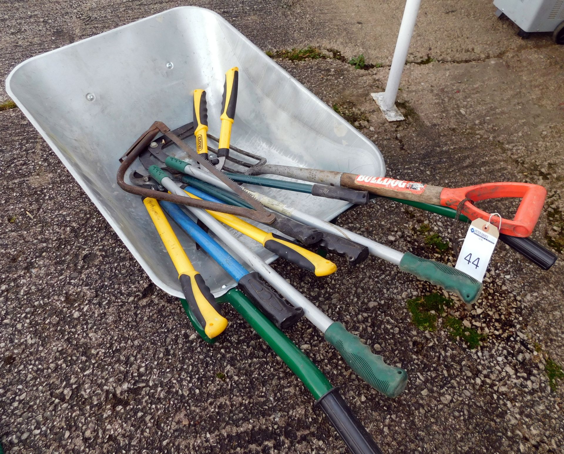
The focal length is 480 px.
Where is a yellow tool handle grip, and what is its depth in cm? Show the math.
Position in the image: (277, 244)
Opposite edges: (185, 192), (333, 272)
Apparent span = sqrt((333 - 185)^2 + (272 - 192)^2) = 168 px
Physical span: about 26.7 cm
Depth = focal length * physical span / apparent span = 480 * 26.7 / 168 = 76.3 cm
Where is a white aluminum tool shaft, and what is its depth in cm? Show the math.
Position in the image: (308, 218)
Opposite edges: (186, 167), (401, 259)
Apparent span = sqrt((401 - 186)^2 + (259 - 167)^2) = 234 px
Physical span: about 38.8 cm
Depth = focal length * physical span / apparent span = 480 * 38.8 / 234 = 79.6 cm
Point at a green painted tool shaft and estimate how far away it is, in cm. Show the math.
Position in the image: (280, 344)
Opposite edges: (228, 292), (326, 391)
Apparent span = sqrt((326 - 228)^2 + (391 - 292)^2) = 139 px
Physical span: about 19.7 cm
Depth = focal length * physical span / apparent span = 480 * 19.7 / 139 = 68.0 cm
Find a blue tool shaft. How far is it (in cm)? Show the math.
Position in the image: (205, 241)
Opposite edges: (161, 201), (242, 276)
Apparent span = sqrt((242 - 161)^2 + (276 - 201)^2) = 110 px
Physical span: about 19.2 cm
Depth = focal length * physical span / apparent span = 480 * 19.2 / 110 = 83.8 cm
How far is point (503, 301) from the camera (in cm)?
91.1
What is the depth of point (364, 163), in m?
0.875
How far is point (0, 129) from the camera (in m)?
1.256
